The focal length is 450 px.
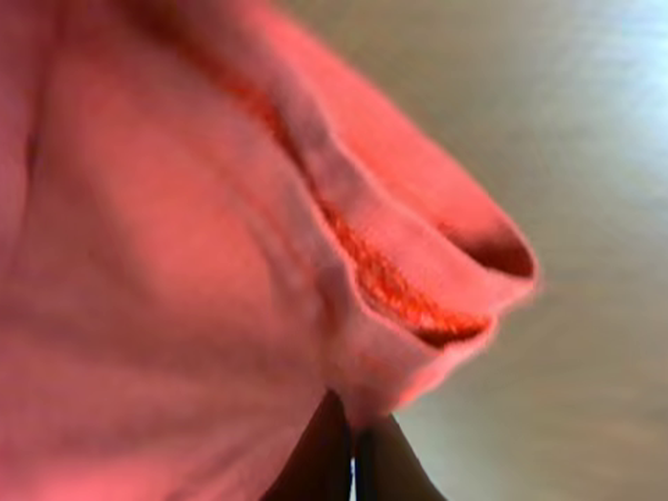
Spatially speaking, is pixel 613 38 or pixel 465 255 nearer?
pixel 613 38

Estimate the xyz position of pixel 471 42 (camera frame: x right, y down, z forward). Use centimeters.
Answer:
(2.1, -3.2, 6.7)

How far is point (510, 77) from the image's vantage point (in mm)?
69

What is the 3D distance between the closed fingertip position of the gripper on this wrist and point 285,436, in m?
0.026

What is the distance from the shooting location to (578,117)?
7.0cm

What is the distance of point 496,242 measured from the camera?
8.2cm

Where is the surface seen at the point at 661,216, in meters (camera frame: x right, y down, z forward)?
(0.056, -0.006, 0.074)

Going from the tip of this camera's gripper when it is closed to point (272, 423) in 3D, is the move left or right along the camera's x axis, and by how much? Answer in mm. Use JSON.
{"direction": "left", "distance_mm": 19}

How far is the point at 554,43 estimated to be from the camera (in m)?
0.066

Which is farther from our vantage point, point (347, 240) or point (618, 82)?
point (347, 240)

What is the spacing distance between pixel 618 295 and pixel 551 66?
0.146 feet

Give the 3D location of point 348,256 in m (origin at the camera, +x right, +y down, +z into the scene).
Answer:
(0.003, 0.001, 0.093)

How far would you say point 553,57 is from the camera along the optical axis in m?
0.066

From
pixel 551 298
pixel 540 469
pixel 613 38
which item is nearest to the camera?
pixel 613 38

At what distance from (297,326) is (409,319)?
2.6cm

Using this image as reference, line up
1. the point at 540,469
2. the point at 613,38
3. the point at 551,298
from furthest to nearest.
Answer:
the point at 540,469, the point at 551,298, the point at 613,38

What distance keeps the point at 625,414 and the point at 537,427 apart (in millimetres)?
18

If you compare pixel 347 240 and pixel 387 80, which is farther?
pixel 347 240

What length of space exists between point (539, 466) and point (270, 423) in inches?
2.57

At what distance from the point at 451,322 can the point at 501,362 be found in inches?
0.55

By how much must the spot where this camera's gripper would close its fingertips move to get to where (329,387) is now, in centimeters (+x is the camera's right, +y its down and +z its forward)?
(-0.4, -0.3, 1.0)

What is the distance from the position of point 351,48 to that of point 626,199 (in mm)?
52

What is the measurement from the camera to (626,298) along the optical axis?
0.082 metres

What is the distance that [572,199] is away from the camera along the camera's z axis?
76 mm

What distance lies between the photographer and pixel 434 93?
7.1cm

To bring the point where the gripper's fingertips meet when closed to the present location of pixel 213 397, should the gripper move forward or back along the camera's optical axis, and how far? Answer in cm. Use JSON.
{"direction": "forward", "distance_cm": 2.1}

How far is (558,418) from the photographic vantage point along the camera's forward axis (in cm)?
9.7
